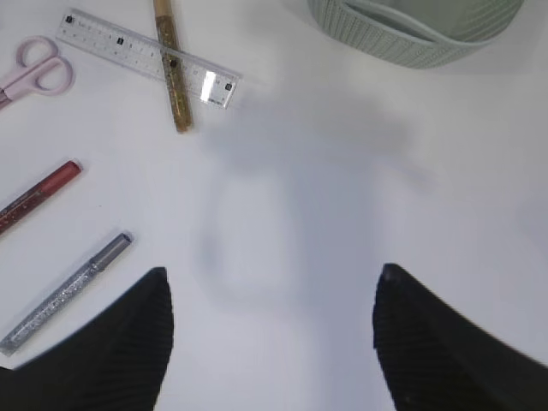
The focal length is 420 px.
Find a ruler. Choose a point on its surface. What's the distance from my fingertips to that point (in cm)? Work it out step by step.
Where the fingertips would meet: pixel (272, 277), depth ≈ 12.1 cm
Ruler: pixel (211, 83), depth ≈ 35.0 cm
Ahead = object depth - fingertip depth = 35.0 - 12.1 = 22.9 cm
Right of the fingertips ≈ -5.2 cm
Down from the fingertips ≈ -11.3 cm
Total distance = √(ahead² + right² + down²) = √(22.9² + (-5.2)² + (-11.3)²) = 26.1 cm
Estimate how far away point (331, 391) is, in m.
0.342
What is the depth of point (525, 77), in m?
0.361
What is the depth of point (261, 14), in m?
0.362
